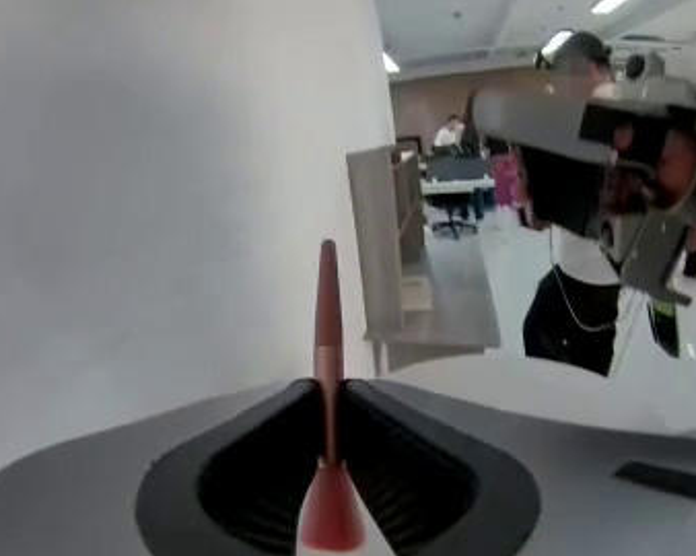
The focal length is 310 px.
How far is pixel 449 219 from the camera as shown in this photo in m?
4.163

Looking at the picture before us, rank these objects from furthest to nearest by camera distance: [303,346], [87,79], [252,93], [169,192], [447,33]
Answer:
1. [447,33]
2. [303,346]
3. [252,93]
4. [169,192]
5. [87,79]

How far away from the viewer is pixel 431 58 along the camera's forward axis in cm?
484.0

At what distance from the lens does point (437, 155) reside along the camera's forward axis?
3.814 metres

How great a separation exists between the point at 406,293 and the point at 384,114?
0.922 m

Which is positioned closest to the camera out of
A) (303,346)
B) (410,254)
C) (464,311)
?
(303,346)

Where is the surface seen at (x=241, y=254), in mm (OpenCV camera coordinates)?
(-161, -34, 456)

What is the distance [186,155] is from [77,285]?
20.0 centimetres

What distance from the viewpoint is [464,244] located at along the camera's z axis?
182.6cm

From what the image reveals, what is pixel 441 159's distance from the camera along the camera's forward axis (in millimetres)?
3607

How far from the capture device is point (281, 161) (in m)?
0.546

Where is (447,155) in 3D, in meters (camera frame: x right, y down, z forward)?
(1.314, -1.556, 3.729)

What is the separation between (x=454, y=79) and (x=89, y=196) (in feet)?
21.389

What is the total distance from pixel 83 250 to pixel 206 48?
0.319 meters

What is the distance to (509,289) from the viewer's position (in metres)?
2.856

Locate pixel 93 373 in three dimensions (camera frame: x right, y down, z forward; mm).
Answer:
(-238, 100, 243)

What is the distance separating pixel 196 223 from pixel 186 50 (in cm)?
23.1

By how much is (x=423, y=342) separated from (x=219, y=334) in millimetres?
762

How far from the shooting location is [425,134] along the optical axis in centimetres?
569.9

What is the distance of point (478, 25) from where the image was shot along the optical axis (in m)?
3.410

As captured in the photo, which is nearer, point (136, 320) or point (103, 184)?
point (103, 184)

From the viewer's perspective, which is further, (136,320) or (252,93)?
(252,93)

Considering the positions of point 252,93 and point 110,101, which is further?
point 252,93
